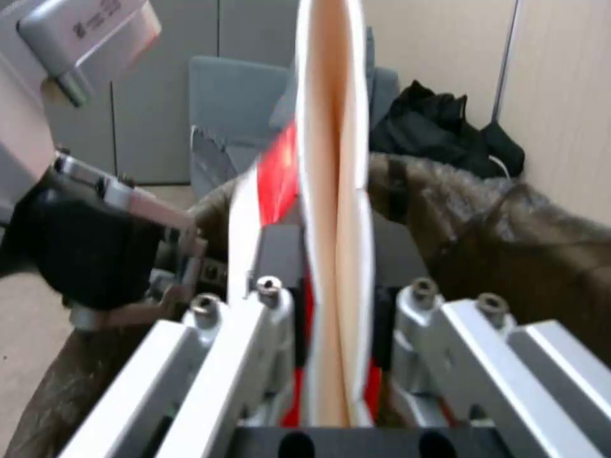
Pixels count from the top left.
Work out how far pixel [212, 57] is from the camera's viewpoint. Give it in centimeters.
roughly 159.3 cm
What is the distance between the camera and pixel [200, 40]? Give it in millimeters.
roughly 1623 mm
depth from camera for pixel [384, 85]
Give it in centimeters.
roughly 125.1 cm
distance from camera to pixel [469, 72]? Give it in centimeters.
roughly 102.4 cm
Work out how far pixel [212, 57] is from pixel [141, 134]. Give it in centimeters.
roughly 47.1 cm
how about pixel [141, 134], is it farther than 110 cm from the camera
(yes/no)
yes
